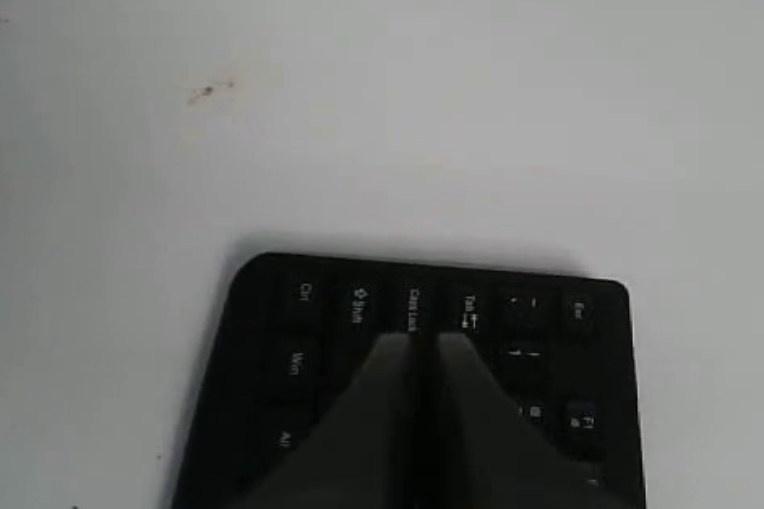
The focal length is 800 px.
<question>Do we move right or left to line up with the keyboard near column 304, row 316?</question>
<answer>Left.</answer>
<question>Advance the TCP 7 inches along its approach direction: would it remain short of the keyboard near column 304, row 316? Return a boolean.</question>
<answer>False</answer>
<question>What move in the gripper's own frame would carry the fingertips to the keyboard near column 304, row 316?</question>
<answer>1.4 inches left / 2.2 inches down / 5.5 inches forward.</answer>
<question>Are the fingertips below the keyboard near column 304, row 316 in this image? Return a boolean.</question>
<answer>True.</answer>
